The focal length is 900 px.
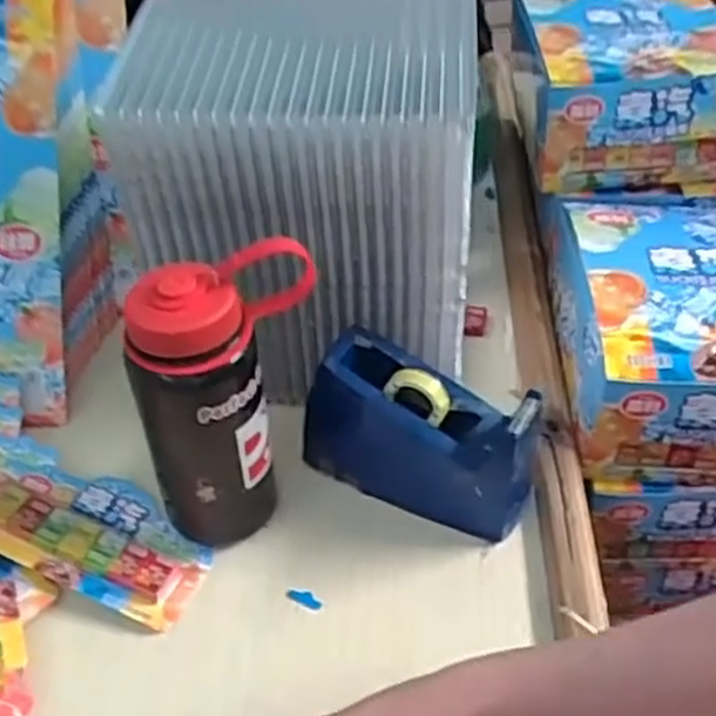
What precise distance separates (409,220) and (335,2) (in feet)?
0.539

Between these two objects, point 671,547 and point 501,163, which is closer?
point 671,547

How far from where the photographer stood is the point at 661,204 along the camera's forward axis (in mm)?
679

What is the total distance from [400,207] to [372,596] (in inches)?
8.58

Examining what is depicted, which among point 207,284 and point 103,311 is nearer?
point 207,284

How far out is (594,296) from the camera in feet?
1.874

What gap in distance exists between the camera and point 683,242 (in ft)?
2.026

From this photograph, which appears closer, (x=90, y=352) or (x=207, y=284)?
(x=207, y=284)

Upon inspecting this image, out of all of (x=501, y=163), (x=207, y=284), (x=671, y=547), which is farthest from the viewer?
(x=501, y=163)

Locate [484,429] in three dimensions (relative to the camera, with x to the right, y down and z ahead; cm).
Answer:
(7.2, 4.0, 51.5)

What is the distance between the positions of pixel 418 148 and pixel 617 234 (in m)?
0.215

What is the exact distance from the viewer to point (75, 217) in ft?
2.086

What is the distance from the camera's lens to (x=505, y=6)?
187.4 centimetres

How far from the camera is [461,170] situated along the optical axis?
47.8 centimetres

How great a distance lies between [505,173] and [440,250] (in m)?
0.353

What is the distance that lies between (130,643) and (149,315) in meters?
0.186

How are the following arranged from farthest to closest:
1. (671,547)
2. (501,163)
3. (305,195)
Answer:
1. (501,163)
2. (671,547)
3. (305,195)

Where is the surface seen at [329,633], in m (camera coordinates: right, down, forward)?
(-0.016, 0.152, 0.496)

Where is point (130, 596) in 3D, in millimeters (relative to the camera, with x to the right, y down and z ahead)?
(-126, 132, 494)

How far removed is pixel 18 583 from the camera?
499 mm

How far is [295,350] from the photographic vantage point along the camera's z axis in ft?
1.912

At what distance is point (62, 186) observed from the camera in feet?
2.032

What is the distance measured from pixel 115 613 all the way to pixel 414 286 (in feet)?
0.822
